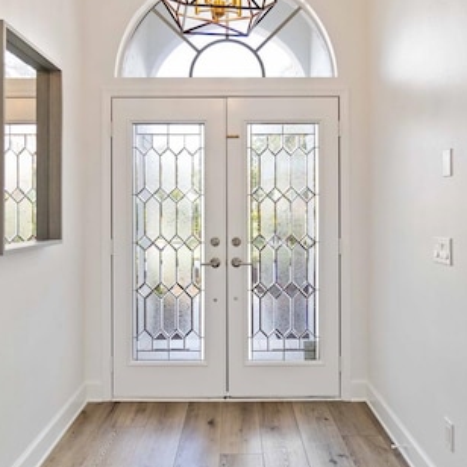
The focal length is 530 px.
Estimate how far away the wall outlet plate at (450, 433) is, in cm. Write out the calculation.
Endpoints: (449, 418), (452, 452)
True size ≈ 13.6 cm
Size in pixels = √((452 − 449)² + (452 − 418)²) = 34 px
Distance = focal length × true size ÷ size in pixels = 530 × 13.6 ÷ 34 = 212.0 cm
